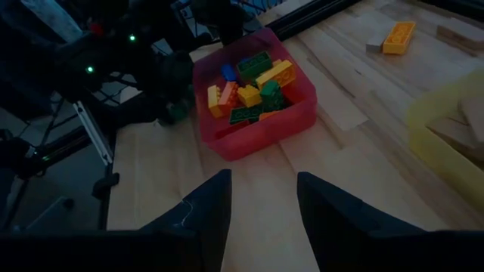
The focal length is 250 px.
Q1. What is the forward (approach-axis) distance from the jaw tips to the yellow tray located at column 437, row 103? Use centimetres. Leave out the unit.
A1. 19.3

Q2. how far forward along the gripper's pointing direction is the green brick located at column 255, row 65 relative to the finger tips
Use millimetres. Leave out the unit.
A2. 392

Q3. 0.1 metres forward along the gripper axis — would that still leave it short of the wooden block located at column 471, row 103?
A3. yes

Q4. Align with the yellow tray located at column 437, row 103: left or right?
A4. right

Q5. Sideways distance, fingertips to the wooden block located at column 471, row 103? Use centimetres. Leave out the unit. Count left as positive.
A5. -25.7

